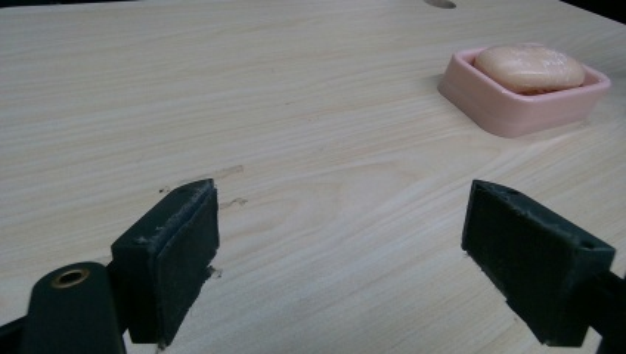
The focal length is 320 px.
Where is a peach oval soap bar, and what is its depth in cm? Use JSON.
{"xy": [529, 68], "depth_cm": 25.4}
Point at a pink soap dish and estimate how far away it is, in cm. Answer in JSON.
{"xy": [511, 114], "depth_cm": 24.5}
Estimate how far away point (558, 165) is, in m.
0.237
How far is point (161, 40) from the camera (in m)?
0.315
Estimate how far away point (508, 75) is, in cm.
25.4
